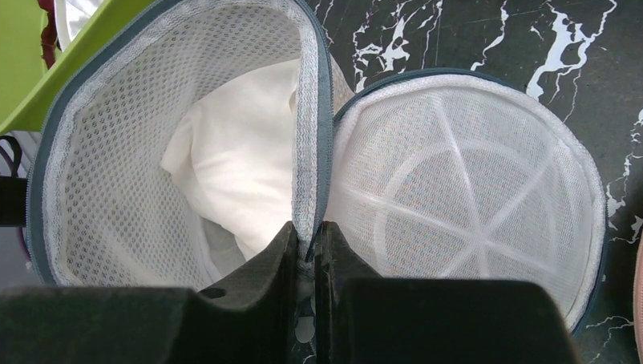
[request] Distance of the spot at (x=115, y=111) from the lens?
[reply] Roughly 7.3 in.
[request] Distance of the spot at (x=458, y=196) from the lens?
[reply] Roughly 6.7 in.
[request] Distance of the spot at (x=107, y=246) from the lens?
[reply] Roughly 7.2 in.
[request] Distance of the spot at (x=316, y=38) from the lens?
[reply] Roughly 5.8 in.
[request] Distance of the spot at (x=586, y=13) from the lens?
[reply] Roughly 7.5 in.
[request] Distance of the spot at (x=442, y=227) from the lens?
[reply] Roughly 6.5 in.
